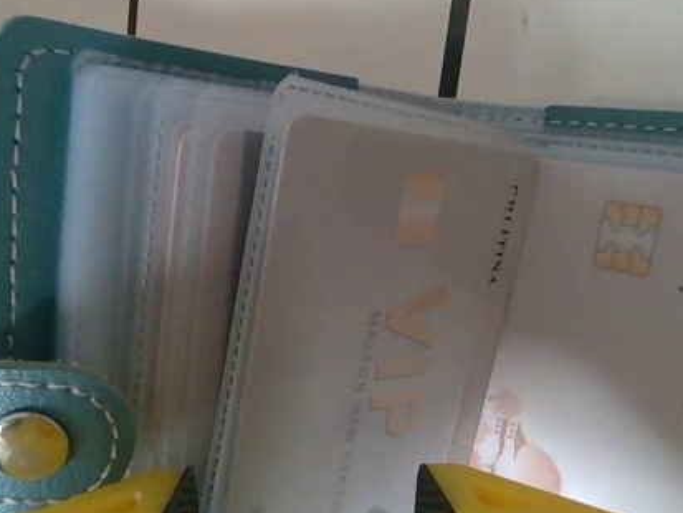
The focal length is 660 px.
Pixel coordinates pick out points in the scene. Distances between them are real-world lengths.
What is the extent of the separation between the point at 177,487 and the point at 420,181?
53mm

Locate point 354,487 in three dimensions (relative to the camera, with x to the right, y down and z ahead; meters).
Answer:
(0.002, 0.037, 0.105)

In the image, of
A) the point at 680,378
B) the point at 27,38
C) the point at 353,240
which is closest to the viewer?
the point at 27,38

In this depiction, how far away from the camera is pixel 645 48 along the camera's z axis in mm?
112

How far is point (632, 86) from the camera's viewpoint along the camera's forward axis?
0.373 feet

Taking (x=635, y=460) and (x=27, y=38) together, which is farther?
(x=635, y=460)

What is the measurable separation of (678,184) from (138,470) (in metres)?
0.095

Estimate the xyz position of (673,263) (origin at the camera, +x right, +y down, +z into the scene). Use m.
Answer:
(0.054, 0.001, 0.111)

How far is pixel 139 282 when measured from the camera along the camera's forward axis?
8.2 centimetres

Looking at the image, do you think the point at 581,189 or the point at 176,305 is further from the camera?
the point at 581,189

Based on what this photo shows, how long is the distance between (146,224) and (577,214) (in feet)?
0.249

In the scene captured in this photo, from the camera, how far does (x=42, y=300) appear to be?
7.7 cm

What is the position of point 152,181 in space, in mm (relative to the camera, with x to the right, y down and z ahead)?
(-23, -9, 79)

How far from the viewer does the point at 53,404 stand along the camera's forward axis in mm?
74

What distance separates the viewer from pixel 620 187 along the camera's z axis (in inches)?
4.50

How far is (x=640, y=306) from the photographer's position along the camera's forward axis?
0.114m

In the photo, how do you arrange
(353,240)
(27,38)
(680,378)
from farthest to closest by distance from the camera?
(680,378) → (353,240) → (27,38)

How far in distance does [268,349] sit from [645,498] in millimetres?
74

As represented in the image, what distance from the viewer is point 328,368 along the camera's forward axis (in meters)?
0.093

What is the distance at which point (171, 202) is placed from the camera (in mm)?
81

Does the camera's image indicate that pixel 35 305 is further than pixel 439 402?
No

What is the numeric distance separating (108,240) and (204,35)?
10.5 cm

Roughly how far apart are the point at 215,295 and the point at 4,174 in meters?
0.030
